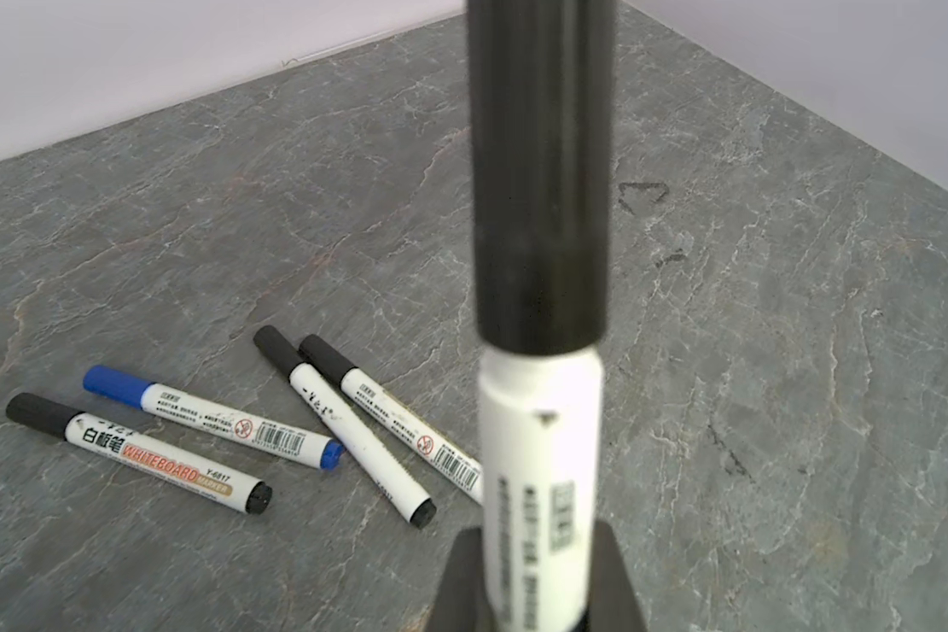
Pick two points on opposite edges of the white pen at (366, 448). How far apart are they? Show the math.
Physical span ≈ 13.9 cm
Endpoints: (262, 327), (429, 521)
Apparent span = √((429 − 262)² + (521 − 327)²) = 256 px
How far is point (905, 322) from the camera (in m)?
0.396
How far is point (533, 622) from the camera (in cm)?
7.0
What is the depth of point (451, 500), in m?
0.287
